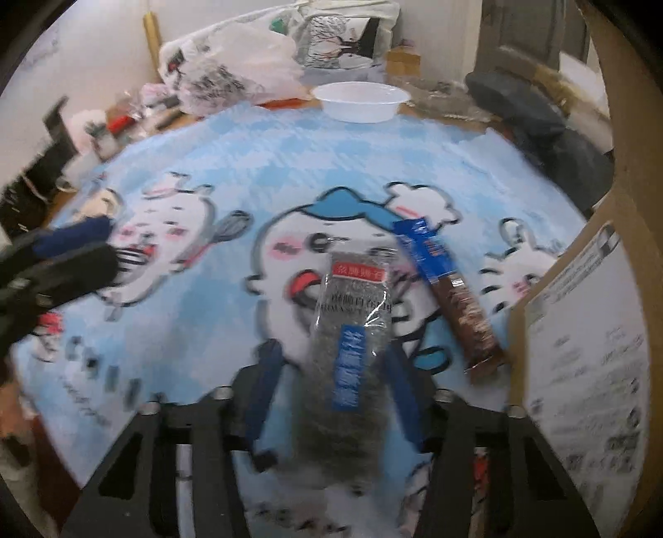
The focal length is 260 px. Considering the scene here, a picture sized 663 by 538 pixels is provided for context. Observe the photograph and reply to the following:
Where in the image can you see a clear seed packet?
(352, 306)

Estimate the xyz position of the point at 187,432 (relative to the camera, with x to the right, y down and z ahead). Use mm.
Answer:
(-46, 48, 62)

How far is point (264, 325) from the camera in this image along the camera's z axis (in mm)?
144

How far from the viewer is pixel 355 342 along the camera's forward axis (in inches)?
4.94

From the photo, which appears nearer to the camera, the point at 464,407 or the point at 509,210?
the point at 464,407

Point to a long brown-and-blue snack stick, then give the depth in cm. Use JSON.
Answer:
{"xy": [450, 290], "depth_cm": 13.6}

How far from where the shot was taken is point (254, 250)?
17.5cm

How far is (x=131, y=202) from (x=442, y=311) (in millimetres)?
343

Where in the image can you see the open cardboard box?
(580,352)

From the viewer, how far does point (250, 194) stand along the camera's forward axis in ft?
0.699

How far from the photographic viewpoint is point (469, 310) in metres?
0.128

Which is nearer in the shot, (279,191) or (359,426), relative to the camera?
(359,426)

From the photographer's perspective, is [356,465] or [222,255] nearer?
[356,465]

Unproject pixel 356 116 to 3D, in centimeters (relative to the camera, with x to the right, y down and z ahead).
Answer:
(3.5, -21.8, 28.4)

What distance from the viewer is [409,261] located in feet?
0.540

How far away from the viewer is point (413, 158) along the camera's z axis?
9.46 inches

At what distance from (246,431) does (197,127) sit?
0.389 metres

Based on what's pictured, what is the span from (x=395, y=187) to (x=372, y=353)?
15.4 cm

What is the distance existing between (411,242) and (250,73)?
35.7 centimetres

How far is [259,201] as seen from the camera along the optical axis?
0.677 ft
